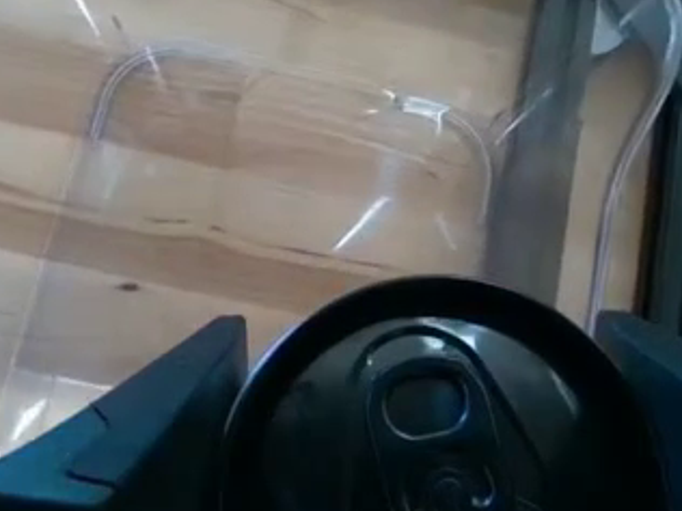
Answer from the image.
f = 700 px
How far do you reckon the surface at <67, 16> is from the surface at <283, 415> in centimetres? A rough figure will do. 21 centimeters
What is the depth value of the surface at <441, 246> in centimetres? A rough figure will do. 25 centimeters
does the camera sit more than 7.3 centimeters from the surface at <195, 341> Yes
